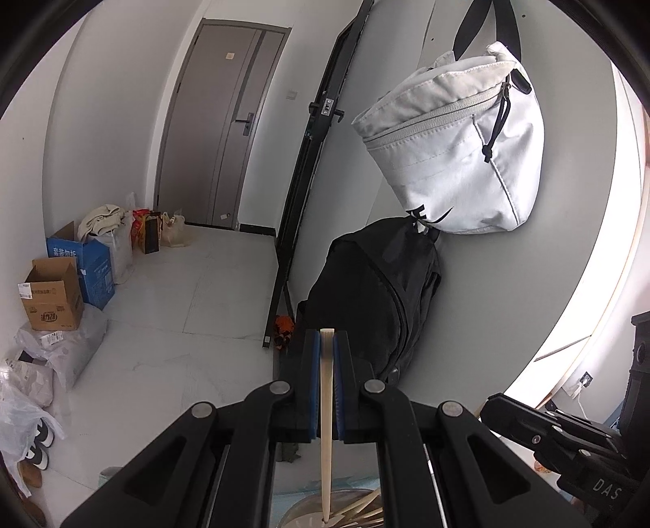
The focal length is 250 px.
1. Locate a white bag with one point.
x=459, y=150
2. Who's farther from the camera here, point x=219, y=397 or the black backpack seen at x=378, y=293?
Point x=219, y=397.
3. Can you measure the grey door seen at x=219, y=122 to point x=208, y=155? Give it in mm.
320 mm.
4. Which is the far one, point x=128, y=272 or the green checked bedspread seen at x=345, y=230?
Not in this picture.
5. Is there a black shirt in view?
No.
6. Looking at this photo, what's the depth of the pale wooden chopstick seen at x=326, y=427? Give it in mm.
109 mm.
